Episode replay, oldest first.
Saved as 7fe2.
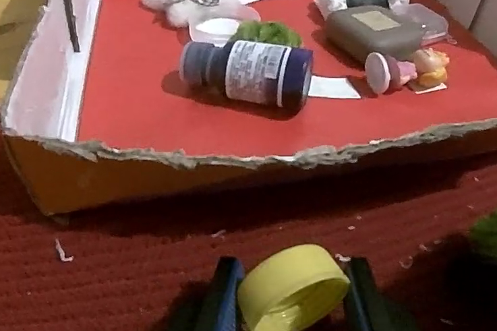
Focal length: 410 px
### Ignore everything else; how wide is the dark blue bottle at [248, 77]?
Just about 1 inch.

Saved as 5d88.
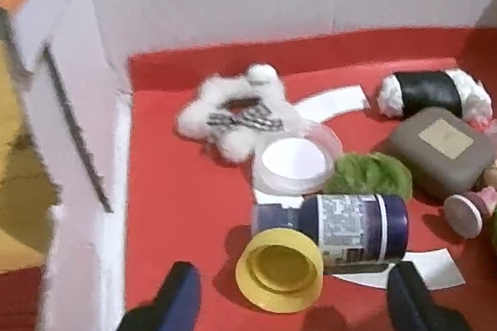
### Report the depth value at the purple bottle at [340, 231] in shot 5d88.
Roughly 6 inches from the viewpoint.

